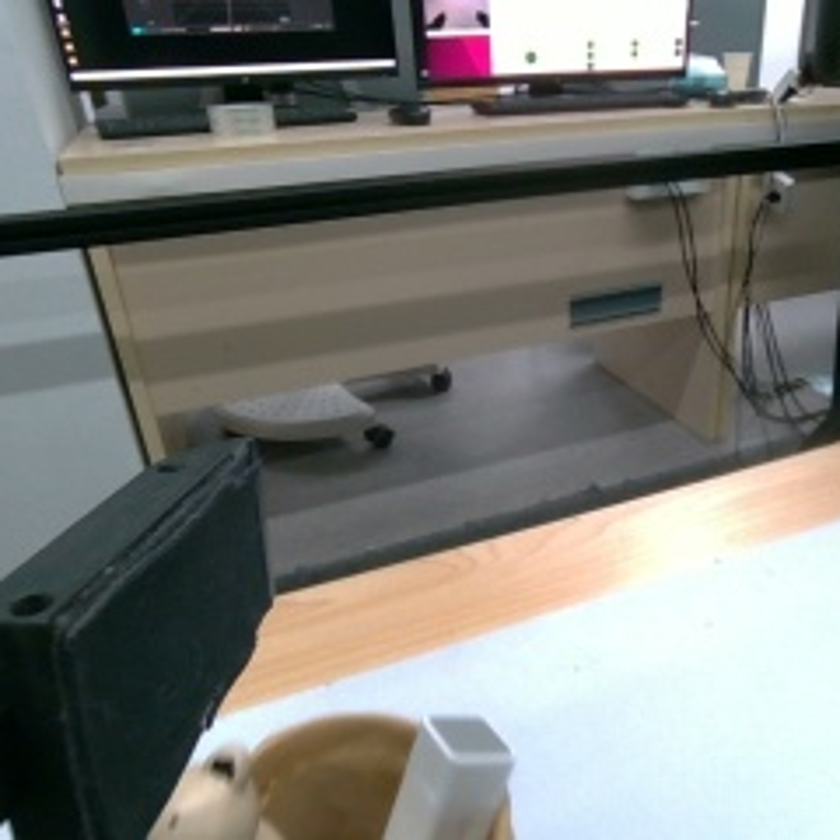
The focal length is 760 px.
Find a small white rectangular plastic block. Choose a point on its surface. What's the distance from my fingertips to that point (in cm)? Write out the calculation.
Where the fingertips would meet: at (597, 470), depth ≈ 11.4 cm
Small white rectangular plastic block: at (453, 792), depth ≈ 17.6 cm
Ahead = object depth − fingertip depth = 17.6 − 11.4 = 6.2 cm
Right of the fingertips ≈ -2.8 cm
Down from the fingertips ≈ 7.9 cm
Straight-line distance = √(ahead² + right² + down²) = √(6.2² + (-2.8)² + 7.9²) = 10.4 cm
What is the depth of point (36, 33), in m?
1.140
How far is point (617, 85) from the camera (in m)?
1.709
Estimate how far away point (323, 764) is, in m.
0.213
